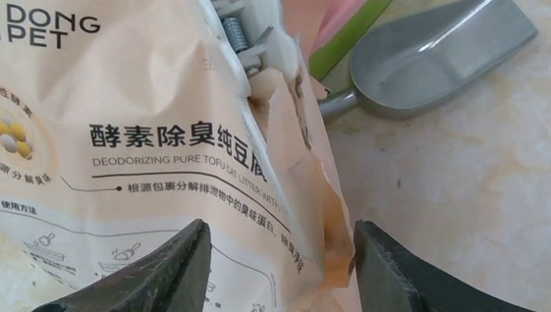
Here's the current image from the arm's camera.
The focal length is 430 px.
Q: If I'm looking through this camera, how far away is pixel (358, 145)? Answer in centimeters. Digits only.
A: 34.6
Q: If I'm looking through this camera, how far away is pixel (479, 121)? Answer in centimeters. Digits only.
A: 32.3
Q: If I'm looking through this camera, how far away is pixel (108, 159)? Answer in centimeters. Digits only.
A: 18.5
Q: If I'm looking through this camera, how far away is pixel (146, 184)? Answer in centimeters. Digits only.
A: 19.1
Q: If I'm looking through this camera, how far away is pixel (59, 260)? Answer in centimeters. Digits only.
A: 22.7
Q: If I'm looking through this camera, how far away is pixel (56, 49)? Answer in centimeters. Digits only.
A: 16.9
